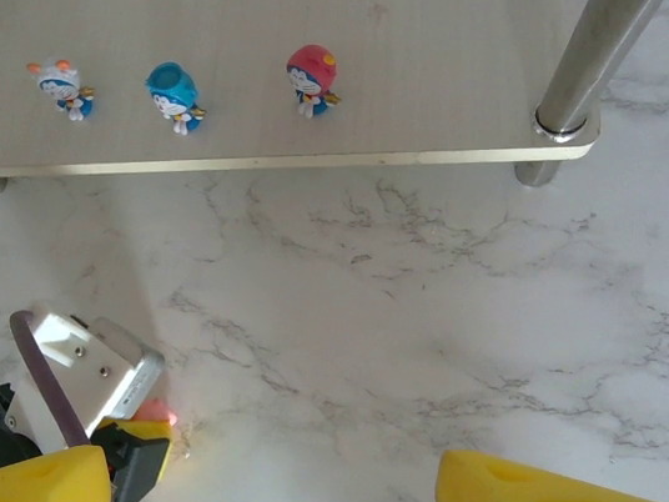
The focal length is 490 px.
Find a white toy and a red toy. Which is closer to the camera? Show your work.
White toy: pixel (61, 85), depth ≈ 34.0 cm
Red toy: pixel (310, 78), depth ≈ 29.1 cm
Depths: 29.1 < 34.0
Closer: red toy
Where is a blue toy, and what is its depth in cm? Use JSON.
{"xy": [174, 95], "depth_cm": 30.8}
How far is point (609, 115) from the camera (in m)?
0.344
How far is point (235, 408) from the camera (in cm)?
35.3
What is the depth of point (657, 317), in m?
0.305
